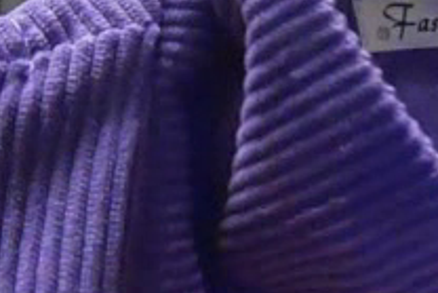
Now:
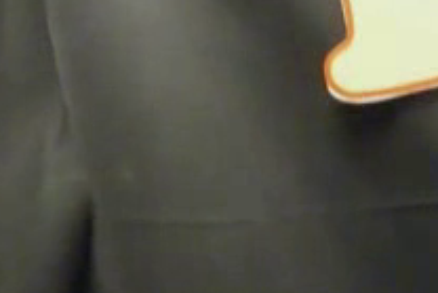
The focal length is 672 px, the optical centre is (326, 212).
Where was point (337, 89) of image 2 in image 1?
out of view
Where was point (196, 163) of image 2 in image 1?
out of view
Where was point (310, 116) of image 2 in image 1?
out of view
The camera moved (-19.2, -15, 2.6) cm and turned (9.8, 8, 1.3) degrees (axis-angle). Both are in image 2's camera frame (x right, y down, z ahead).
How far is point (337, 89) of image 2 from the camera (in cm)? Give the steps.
In image 1: out of view, so can't triangulate
Depth ≈ 51.9 cm
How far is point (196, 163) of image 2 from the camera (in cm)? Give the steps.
In image 1: out of view, so can't triangulate
Depth ≈ 51.7 cm
